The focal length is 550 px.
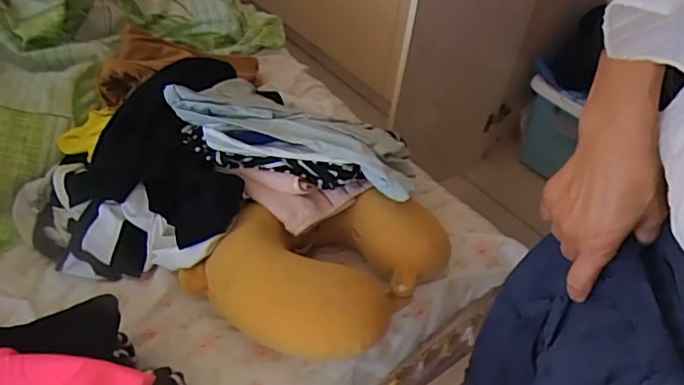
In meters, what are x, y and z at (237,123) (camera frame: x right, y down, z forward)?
(-0.126, -0.083, 0.670)

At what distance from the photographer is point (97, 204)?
2.286ft

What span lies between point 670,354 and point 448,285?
344 mm

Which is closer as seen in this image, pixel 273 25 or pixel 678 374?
pixel 678 374

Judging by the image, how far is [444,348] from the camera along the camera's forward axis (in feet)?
2.67

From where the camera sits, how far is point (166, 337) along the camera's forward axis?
0.62 metres

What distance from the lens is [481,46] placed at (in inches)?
50.23

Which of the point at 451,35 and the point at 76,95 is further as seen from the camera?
the point at 451,35

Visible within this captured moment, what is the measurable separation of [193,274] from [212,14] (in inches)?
22.99

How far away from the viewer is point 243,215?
2.153 ft

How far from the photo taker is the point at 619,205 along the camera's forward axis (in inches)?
15.28

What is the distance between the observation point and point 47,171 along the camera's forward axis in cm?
77.8

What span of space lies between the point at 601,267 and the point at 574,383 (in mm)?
114

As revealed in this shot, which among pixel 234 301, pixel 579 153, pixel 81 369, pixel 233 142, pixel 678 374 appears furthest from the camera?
pixel 233 142

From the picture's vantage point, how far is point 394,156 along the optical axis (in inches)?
26.53

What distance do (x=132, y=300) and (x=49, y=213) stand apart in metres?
0.19

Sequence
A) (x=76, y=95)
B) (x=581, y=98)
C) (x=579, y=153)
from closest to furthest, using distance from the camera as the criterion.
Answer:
(x=579, y=153)
(x=76, y=95)
(x=581, y=98)

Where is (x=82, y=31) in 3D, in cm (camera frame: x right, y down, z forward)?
(-44.4, -27.5, 94.6)

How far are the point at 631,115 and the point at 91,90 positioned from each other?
0.76 m

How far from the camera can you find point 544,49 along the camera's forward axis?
1.46 meters

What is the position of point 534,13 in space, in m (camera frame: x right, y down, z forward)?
(0.460, -0.428, 1.320)

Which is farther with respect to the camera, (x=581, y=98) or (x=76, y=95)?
(x=581, y=98)

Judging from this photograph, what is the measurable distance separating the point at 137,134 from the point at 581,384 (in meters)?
0.57
